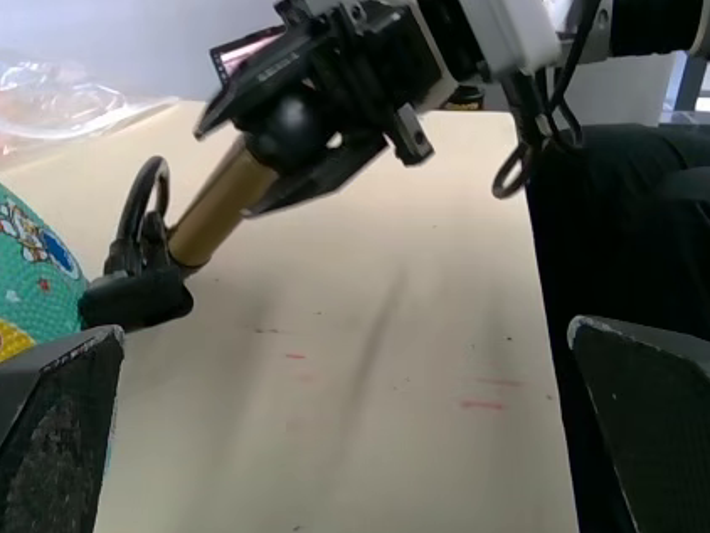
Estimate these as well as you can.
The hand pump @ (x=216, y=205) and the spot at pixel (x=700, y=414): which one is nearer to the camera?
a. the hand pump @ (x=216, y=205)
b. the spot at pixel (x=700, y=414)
b.
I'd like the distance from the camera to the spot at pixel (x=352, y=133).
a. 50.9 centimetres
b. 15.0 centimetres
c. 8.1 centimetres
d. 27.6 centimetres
d.
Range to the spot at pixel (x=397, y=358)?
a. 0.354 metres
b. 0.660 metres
a.
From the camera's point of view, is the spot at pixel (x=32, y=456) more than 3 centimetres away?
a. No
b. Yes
b.
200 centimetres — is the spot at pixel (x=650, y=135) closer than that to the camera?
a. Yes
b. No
a.
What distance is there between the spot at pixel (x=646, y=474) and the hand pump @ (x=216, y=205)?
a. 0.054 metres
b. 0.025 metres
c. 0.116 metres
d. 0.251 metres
d.
